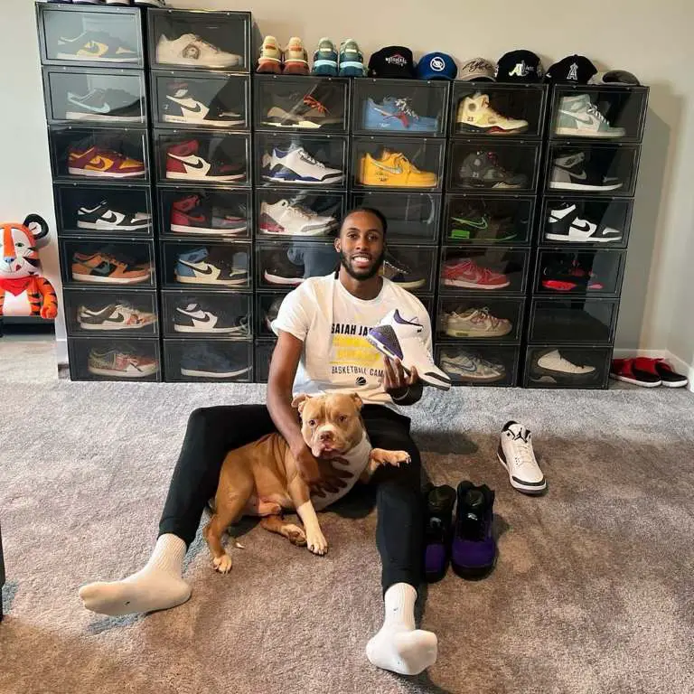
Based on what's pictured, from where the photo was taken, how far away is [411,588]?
1.32 m

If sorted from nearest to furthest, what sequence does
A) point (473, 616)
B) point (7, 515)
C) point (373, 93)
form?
point (473, 616), point (7, 515), point (373, 93)

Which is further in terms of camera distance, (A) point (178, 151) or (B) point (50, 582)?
(A) point (178, 151)

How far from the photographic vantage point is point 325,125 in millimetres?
2693

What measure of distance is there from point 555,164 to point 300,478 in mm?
1950

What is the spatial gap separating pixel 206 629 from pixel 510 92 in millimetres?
2430

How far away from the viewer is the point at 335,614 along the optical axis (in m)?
1.39

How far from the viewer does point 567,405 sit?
2.74m

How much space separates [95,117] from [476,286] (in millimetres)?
1828

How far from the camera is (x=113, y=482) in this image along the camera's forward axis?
6.35 ft

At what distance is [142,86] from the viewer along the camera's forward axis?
2.60 metres

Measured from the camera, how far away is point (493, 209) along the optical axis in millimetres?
2871

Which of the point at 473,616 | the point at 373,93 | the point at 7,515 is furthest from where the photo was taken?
the point at 373,93

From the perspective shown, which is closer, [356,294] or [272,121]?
[356,294]

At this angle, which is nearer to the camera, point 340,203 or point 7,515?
point 7,515

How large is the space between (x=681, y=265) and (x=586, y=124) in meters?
0.96

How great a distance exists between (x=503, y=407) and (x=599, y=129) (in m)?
1.30

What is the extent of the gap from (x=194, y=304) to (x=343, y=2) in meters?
1.52

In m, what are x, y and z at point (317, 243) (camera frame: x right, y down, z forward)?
(-0.13, -0.47, 2.83)

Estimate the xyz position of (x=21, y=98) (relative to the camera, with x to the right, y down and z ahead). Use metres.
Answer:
(-1.55, -1.18, 2.93)

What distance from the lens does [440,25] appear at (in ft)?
9.23

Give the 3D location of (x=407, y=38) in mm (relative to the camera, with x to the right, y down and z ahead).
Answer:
(275, -1410, 2820)

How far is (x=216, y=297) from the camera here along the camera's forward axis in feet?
9.52
